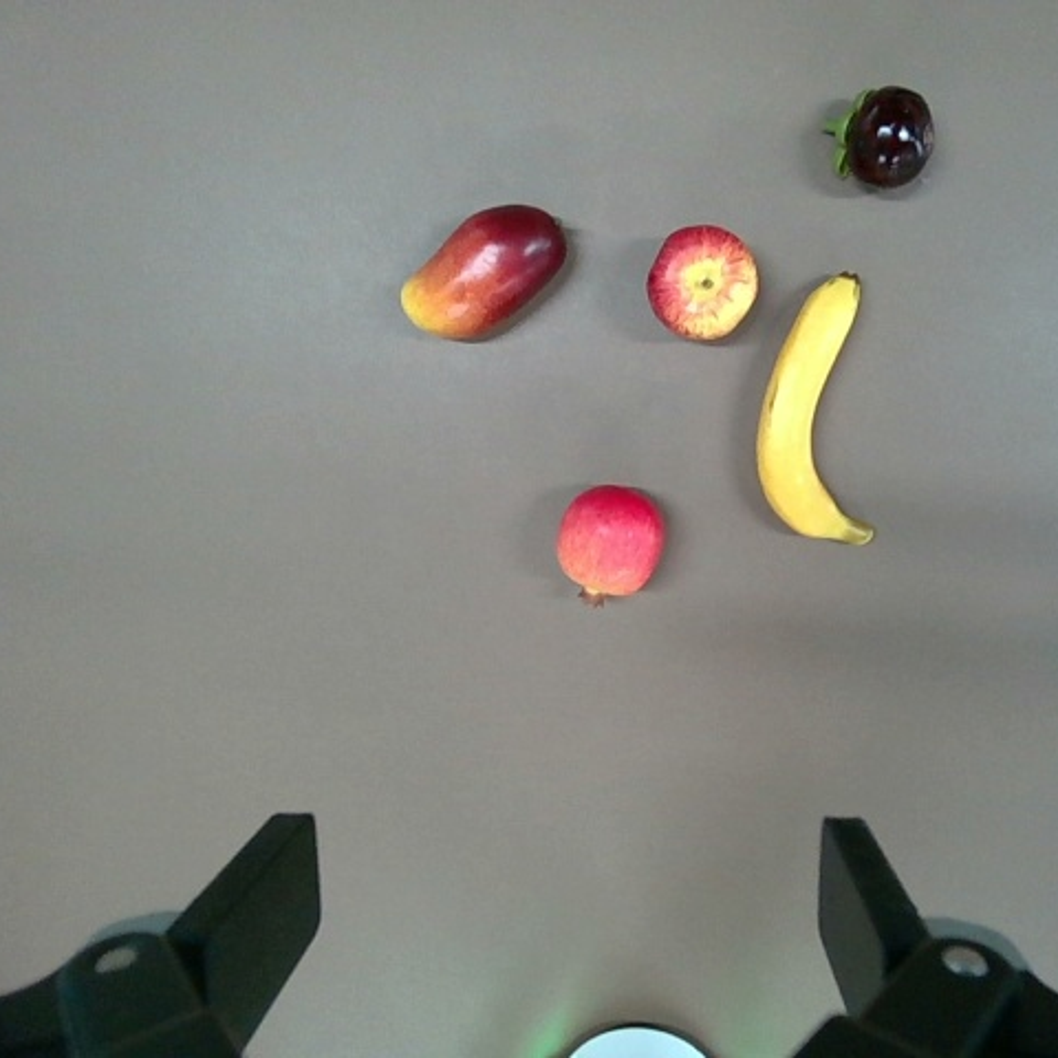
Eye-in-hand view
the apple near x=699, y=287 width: 69 mm.
